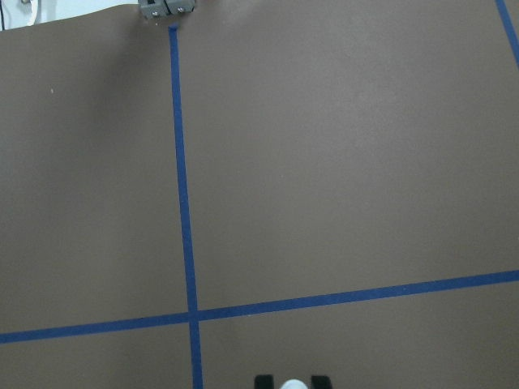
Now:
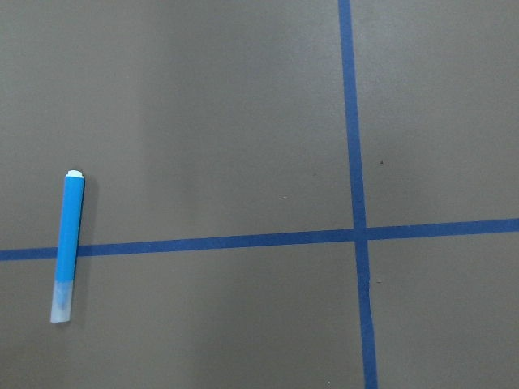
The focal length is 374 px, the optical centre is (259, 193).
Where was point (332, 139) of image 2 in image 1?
out of view
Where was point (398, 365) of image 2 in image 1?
out of view
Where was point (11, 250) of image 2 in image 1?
[265, 302]
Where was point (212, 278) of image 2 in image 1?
[468, 314]
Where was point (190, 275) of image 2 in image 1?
[447, 312]
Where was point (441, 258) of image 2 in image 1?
out of view
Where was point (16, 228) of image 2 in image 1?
[267, 282]
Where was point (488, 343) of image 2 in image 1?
out of view
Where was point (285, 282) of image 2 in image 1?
out of view
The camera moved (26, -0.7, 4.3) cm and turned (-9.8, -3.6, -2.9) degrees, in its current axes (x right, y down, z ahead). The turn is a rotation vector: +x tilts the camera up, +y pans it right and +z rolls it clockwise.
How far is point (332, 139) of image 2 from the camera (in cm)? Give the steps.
Match in image 1: out of view, so can't triangulate
Estimated depth ≈ 31.6 cm
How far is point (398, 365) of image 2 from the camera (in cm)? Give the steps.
Match in image 1: out of view, so can't triangulate
Estimated depth ≈ 29.2 cm
